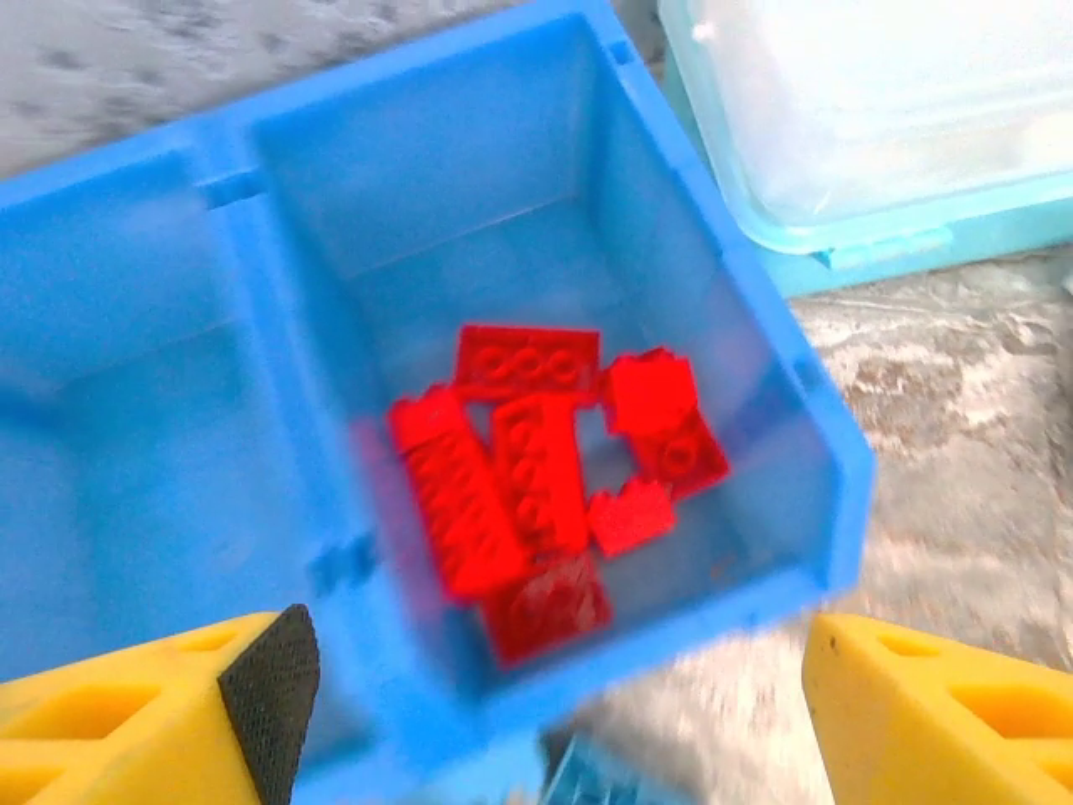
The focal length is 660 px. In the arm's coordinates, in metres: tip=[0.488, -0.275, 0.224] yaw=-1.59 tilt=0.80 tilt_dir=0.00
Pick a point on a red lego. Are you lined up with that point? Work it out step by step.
Red lego: pixel (505, 361)
Going straight down, the gripper lands at: (561, 650)
Gap right in the image ~ -0.024 m
Gap up in the image ~ 0.120 m
Image right, in the arm's axes = (cos(yaw), sin(yaw)) = (cos(-1.59), sin(-1.59)) = (-0.019, -1.000)
Image up, in the arm's axes = (-sin(yaw), cos(yaw)) = (1.000, -0.019)
Move = gap right * image right + gap up * image up = -0.024 * (-0.019, -1.000) + 0.120 * (1.000, -0.019) = (0.120, 0.022) m
Target = tip + move = (0.488, -0.275) + (0.120, 0.022) = (0.608, -0.253) m
Length of the move = sqrt(0.120**2 + 0.022**2) = 0.122 m
Lined up (within 0.02 m)? 0.122 >= 0.02, so no
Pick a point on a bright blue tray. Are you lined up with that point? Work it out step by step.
Bright blue tray: pixel (237, 277)
Going straight down, the gripper lands at: (561, 650)
Gap right in the image ~ -0.103 m
Gap up in the image ~ 0.112 m
Image right, in the arm's axes = (cos(yaw), sin(yaw)) = (cos(-1.59), sin(-1.59)) = (-0.019, -1.000)
Image up, in the arm's axes = (-sin(yaw), cos(yaw)) = (1.000, -0.019)
Move = gap right * image right + gap up * image up = -0.103 * (-0.019, -1.000) + 0.112 * (1.000, -0.019) = (0.114, 0.101) m
Target = tip + move = (0.488, -0.275) + (0.114, 0.101) = (0.602, -0.174) m
Length of the move = sqrt(0.114**2 + 0.101**2) = 0.152 m
Lined up (within 0.02 m)? 0.152 >= 0.02, so no
